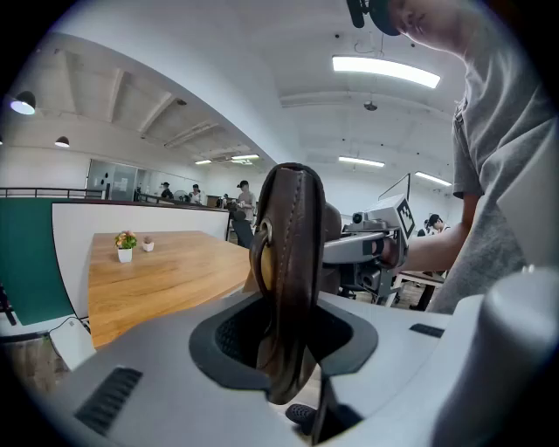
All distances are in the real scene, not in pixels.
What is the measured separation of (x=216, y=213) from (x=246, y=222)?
0.51 metres

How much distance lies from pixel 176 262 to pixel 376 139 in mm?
4406

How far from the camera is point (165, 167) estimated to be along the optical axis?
458.8 centimetres

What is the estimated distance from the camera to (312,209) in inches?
3.28

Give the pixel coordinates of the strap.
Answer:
(252,257)

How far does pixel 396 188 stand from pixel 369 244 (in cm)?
172.6

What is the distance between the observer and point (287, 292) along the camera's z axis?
81 mm

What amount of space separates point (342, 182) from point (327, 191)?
611 millimetres

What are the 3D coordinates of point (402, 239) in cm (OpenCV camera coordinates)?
(17.3, 2.3, 14.6)

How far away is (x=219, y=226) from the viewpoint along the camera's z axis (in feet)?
5.52

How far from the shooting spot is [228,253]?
89.1cm

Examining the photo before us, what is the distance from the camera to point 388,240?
15.4cm

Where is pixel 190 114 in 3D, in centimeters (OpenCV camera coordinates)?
(-262.3, -322.6, 278.2)

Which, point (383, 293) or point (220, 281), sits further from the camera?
point (220, 281)

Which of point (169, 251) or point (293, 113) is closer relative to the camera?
point (169, 251)

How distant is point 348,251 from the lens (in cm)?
14.1

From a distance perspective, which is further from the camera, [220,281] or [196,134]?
[196,134]

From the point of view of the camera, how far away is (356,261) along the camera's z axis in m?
0.14
